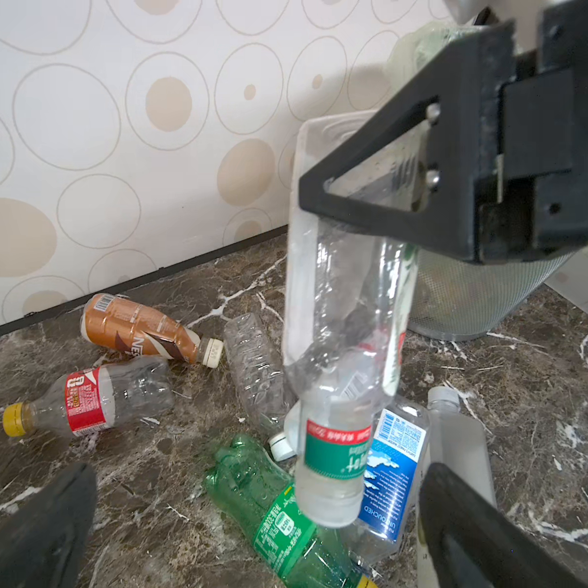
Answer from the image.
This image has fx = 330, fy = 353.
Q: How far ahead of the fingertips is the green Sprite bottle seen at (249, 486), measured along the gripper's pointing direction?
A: approx. 0.122 m
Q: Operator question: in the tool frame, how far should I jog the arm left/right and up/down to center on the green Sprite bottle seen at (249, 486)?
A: left: 0.005 m and down: 0.178 m
